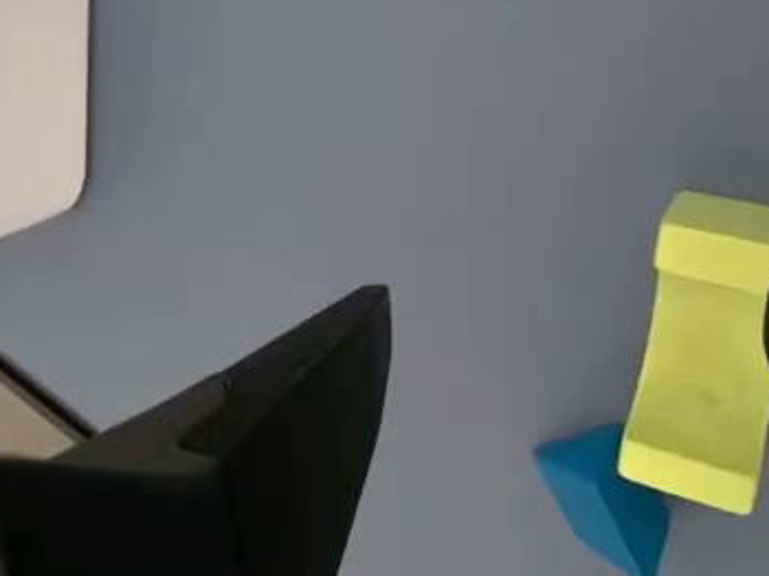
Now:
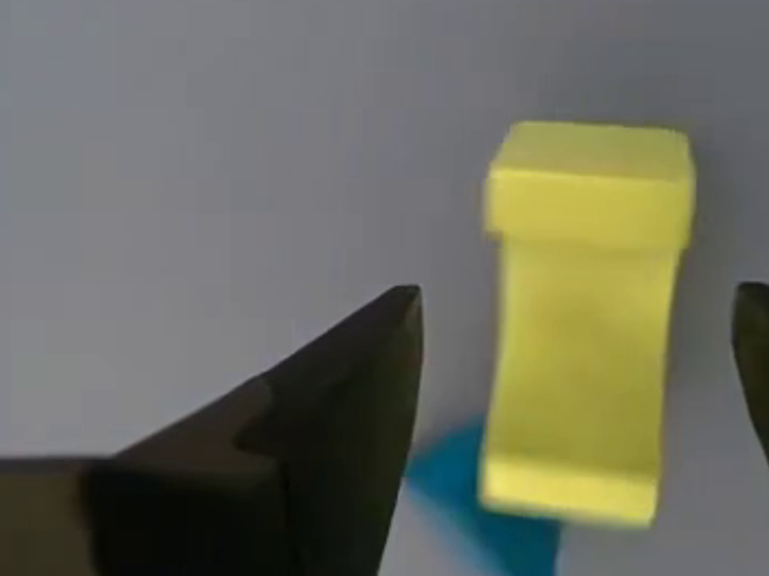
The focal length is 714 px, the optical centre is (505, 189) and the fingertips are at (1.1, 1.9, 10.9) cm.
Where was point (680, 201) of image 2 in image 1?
out of view
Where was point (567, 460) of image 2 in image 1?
[685, 453]
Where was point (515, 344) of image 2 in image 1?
[655, 355]
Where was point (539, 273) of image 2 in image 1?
[683, 304]
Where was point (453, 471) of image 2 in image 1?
[598, 454]
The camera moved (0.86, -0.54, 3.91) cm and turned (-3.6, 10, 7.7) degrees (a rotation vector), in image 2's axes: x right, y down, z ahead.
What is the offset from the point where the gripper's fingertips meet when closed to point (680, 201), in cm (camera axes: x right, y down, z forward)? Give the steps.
Same point in image 1: out of view, so can't triangulate
Depth ~ 11.1 cm
Right of the camera = (x - centre x) * depth / focal length = (680 - 505) * 11.1 / 714 = 2.7 cm
Down from the camera = (y - centre y) * depth / focal length = (201 - 189) * 11.1 / 714 = 0.2 cm
From the fingertips = (right, down, depth) - fingertips = (2.7, 0.2, 11.1) - (1.1, 1.9, 10.9) = (1.6, -1.7, 0.2) cm
Between the fingers? maybe
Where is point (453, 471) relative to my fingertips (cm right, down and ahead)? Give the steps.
Same point in image 1: (598, 454)
Lens distortion: small
Corrected for the turn = (598, 454) rotated by (3.6, -10, -7.7) degrees = (503, 395)
Shift in y = 395 - 471 = -76 px
Pixels from centre = 395 - 189 = 206 px
Depth = (focal length * move down - pixels from centre * move ahead) / shift = (714 * (-0.54) - 206 * 3.91) / (-76) = (-385.56 - 805.46) / (-76) = -1191.02 / (-76) = 15.7 cm
Right of the camera = (x - centre x) * depth / focal length = (453 - 505) * 15.7 / 714 = -1.1 cm
Down from the camera = (y - centre y) * depth / focal length = (471 - 189) * 15.7 / 714 = 6.2 cm
From the fingertips = (right, down, depth) - fingertips = (-1.1, 6.2, 15.7) - (1.1, 1.9, 10.9) = (-2.2, 4.3, 4.8) cm
Between the fingers? no
